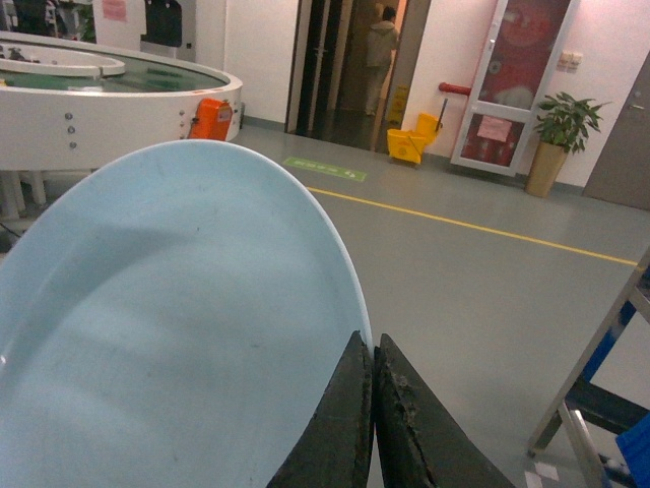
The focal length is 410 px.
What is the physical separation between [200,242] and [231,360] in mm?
47

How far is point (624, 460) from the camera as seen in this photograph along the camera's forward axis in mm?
1094

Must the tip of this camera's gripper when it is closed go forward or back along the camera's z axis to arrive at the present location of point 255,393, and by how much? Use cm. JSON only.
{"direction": "forward", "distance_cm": 2.8}

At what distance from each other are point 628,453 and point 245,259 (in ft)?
4.354

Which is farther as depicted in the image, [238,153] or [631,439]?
[631,439]

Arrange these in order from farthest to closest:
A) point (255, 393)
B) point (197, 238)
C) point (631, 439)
1. point (631, 439)
2. point (197, 238)
3. point (255, 393)

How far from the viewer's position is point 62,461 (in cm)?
13.9

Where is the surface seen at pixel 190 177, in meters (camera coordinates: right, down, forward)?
(-0.054, -0.029, 0.156)

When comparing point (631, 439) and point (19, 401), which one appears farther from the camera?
point (631, 439)

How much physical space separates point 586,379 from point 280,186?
53.47 inches

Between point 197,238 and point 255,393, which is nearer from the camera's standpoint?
point 255,393

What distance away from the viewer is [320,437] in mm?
67

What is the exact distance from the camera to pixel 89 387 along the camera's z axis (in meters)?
0.152

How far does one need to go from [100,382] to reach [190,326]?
4.3 centimetres

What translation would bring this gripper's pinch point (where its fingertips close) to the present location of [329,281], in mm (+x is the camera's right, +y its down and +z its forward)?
(-9, -15, 23)

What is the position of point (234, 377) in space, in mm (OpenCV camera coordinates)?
(-32, 41, 134)

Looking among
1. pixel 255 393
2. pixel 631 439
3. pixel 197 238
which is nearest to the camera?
pixel 255 393

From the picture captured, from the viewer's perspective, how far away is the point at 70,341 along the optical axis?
0.537 ft

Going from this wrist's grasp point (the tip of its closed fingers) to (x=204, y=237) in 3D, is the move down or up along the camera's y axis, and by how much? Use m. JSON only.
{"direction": "up", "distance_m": 0.029}

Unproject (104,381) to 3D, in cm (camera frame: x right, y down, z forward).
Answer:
(-8.4, 4.8, 15.1)

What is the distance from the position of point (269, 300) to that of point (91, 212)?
0.089 m

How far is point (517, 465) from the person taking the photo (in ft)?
4.243

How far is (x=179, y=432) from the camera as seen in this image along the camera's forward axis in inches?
5.22

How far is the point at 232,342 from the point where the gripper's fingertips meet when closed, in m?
0.056

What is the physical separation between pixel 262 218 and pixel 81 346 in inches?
3.61

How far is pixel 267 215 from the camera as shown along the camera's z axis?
5.58 inches

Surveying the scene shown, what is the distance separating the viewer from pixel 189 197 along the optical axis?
0.518 ft
